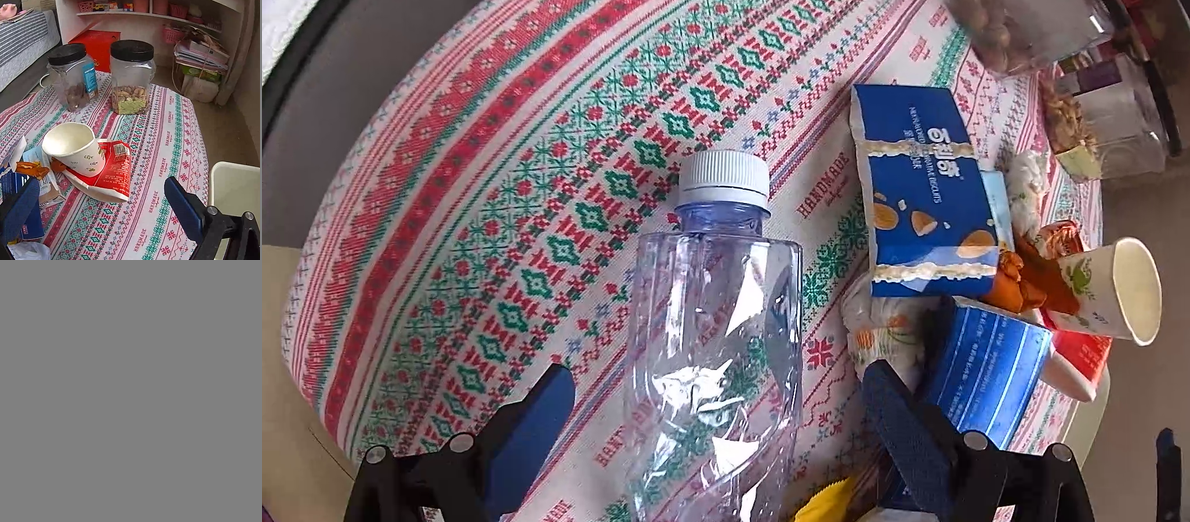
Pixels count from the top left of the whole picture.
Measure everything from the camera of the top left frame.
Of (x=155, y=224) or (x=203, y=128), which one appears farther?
(x=203, y=128)

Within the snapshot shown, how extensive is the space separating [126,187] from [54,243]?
6.33 inches

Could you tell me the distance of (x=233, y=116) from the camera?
83.2 cm

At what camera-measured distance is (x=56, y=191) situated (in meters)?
0.213

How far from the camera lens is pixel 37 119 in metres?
0.366

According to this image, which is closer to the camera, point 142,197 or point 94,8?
point 142,197

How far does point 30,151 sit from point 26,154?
0.010 meters

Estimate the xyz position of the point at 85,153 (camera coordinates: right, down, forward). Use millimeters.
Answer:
(-55, 29, 182)

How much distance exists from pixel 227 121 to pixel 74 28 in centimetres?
112.0

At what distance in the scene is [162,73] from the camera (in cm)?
109.6

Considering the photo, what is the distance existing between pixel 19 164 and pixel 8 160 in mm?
31

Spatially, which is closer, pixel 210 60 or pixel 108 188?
pixel 108 188

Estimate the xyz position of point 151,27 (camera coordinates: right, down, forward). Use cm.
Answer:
(20.0, -76.7, 96.3)

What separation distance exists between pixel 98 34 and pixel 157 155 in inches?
37.30

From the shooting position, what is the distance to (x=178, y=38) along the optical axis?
837mm

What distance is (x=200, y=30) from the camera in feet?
2.119

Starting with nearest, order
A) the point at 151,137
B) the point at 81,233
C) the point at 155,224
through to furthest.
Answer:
the point at 81,233 → the point at 155,224 → the point at 151,137

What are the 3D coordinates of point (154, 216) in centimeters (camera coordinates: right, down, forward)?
(4.8, 14.6, 23.1)

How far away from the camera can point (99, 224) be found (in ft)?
0.709

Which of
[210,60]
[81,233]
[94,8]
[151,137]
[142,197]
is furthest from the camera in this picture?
[94,8]

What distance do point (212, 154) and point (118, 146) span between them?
59.8 cm

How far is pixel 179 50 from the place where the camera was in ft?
2.442

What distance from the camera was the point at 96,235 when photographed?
7.96 inches
